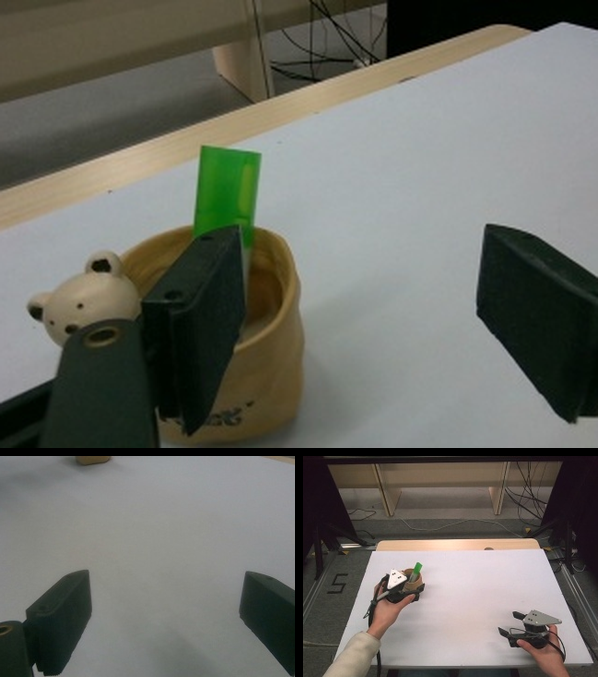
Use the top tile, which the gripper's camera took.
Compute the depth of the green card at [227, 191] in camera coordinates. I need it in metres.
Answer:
Roughly 0.163 metres
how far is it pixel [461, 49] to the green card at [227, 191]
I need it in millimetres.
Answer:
Roughly 512 millimetres
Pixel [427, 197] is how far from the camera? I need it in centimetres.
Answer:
Roughly 30.0 centimetres
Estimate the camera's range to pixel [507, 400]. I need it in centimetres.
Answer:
Roughly 18.8 centimetres
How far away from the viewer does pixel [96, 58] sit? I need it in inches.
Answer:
Roughly 55.6 inches
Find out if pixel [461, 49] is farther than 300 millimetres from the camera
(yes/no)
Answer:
Yes
